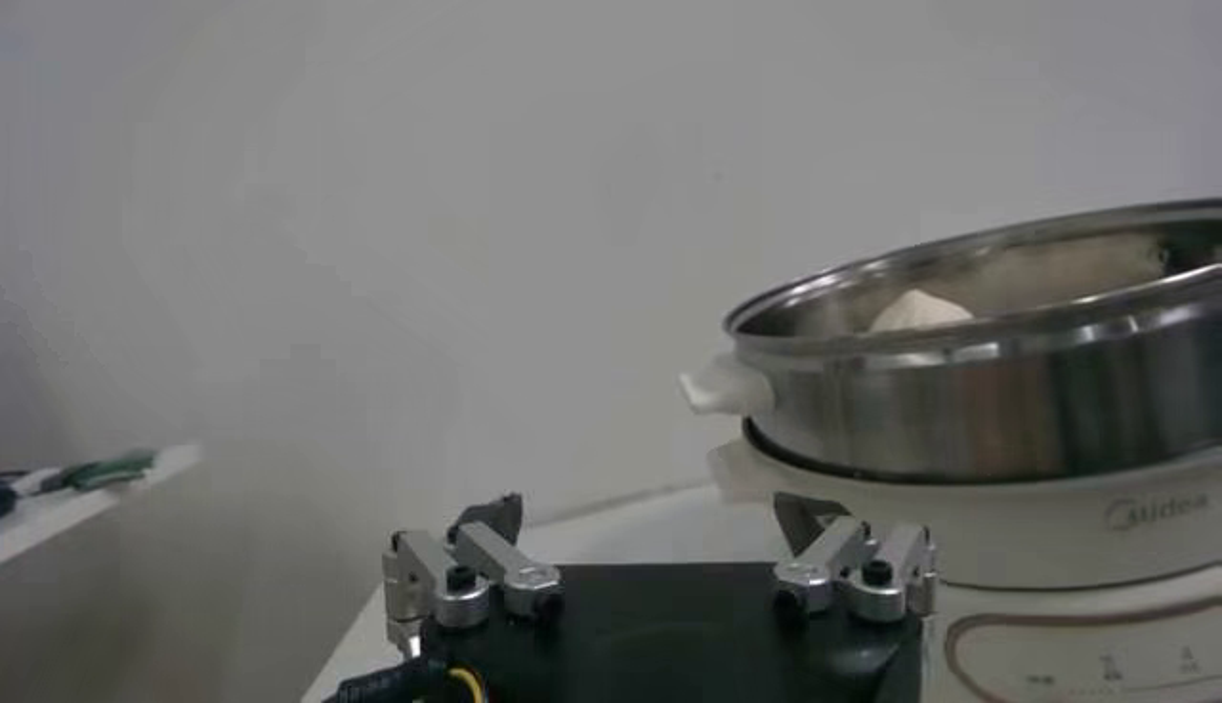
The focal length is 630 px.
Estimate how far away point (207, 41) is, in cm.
62.9
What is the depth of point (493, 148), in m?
0.652
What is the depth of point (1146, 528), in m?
0.264
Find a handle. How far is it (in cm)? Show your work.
Location: (728, 388)
Edges: (692, 408), (761, 374)
Apparent size = √((761 - 692)² + (408 - 374)²) = 77 px
Actual size ≈ 4.3 cm
Depth = focal length × actual size / apparent size = 630 × 4.3 / 77 = 35.2 cm
